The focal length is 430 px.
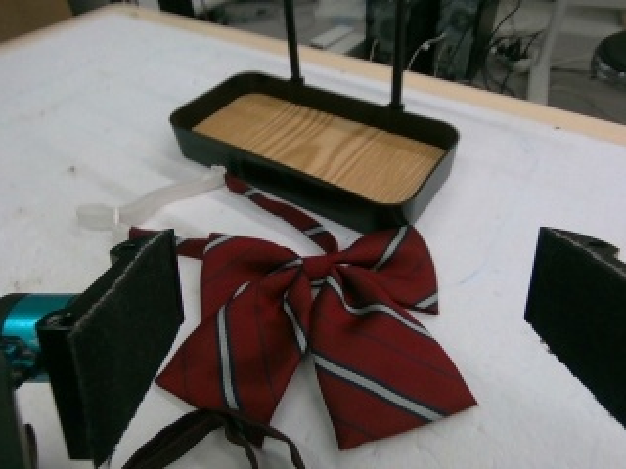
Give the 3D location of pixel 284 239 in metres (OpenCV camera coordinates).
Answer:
(-0.018, 0.003, 0.265)

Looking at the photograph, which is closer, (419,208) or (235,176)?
(419,208)

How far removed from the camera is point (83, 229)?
0.281 m

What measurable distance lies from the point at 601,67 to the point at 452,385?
1.028m

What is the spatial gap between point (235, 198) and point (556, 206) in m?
0.210

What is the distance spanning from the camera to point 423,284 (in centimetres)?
22.6

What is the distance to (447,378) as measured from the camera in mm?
187

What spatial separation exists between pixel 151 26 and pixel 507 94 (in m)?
1.450

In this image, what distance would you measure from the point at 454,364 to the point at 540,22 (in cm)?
236.9

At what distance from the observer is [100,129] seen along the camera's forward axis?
37.0cm

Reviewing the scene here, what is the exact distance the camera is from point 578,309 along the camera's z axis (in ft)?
0.277

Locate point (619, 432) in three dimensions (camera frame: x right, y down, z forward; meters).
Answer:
(0.126, 0.082, 0.176)

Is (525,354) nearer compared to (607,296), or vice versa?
(607,296)

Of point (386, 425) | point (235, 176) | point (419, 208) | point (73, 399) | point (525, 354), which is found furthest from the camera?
point (235, 176)

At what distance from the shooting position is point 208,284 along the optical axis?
9.15 inches

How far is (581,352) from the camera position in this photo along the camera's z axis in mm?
84

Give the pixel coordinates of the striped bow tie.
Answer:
(325, 323)

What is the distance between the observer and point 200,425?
17.9cm
